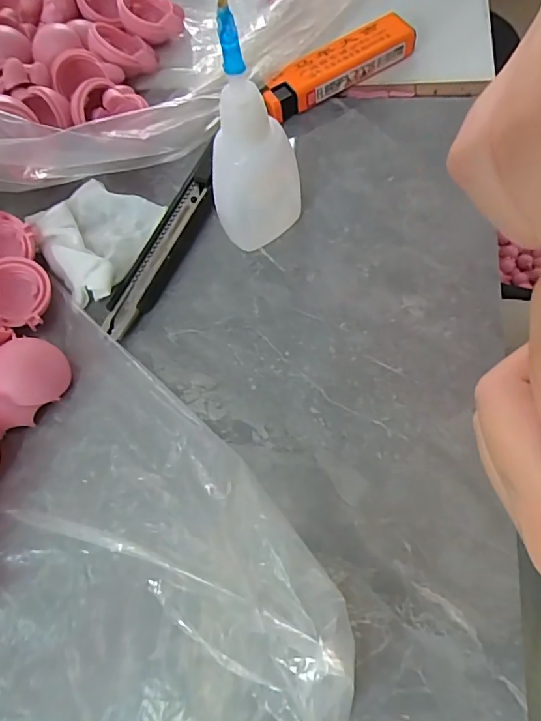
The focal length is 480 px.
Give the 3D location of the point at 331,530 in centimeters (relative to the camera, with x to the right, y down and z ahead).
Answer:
(2.1, 5.8, 16.2)

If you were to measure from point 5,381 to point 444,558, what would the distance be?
0.548ft

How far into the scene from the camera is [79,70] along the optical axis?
238mm

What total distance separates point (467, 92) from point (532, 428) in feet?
0.610

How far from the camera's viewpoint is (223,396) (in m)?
0.185

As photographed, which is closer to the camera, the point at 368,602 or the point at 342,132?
the point at 368,602

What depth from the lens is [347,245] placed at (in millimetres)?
205

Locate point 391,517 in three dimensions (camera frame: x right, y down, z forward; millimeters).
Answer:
(41, 53, 162)

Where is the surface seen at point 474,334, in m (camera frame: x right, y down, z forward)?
(0.078, -0.010, 0.184)

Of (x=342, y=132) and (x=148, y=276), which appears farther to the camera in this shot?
(x=342, y=132)

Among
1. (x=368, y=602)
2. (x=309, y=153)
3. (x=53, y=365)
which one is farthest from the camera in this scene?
(x=309, y=153)

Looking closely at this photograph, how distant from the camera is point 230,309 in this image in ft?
0.657

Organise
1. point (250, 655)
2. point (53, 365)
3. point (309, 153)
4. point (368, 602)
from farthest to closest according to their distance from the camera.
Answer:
point (309, 153)
point (53, 365)
point (368, 602)
point (250, 655)

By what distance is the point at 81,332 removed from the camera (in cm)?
19.8

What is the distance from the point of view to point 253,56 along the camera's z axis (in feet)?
0.757

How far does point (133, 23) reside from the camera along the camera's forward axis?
24.8cm

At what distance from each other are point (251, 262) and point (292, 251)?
0.061ft

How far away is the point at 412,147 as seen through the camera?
222 mm

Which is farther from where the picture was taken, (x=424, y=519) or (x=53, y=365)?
(x=53, y=365)

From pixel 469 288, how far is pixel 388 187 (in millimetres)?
60

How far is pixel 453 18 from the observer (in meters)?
0.251

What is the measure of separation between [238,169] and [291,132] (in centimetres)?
7.8

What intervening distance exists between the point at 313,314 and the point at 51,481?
0.119 meters
